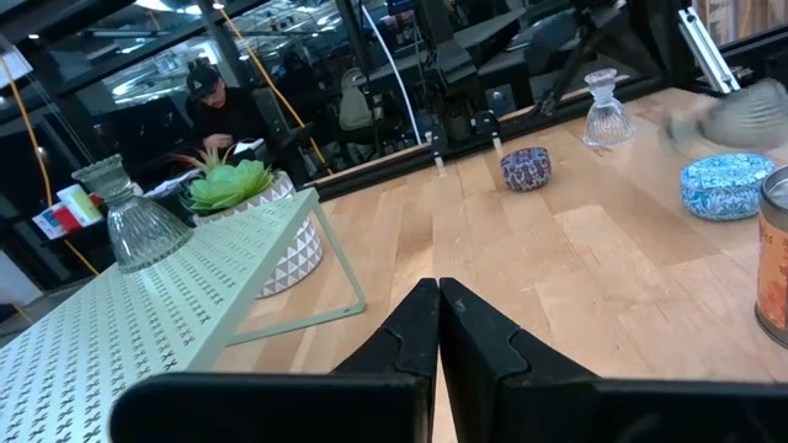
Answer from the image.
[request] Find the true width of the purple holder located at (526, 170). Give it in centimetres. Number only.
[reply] 5.8
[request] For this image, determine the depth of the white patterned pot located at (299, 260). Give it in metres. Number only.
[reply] 0.530
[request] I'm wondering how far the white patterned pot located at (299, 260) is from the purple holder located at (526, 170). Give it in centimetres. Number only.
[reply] 31.7
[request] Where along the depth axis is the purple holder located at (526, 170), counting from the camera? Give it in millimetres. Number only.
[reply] 508
